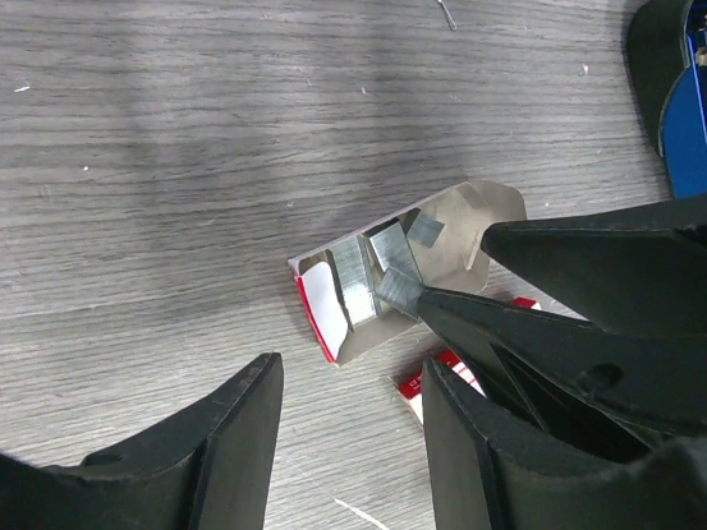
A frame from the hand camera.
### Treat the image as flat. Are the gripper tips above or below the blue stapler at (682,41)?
Below.

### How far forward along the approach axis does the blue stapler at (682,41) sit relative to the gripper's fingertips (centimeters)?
Roughly 10.4 cm.

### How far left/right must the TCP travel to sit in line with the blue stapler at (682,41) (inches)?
4.6 in right.

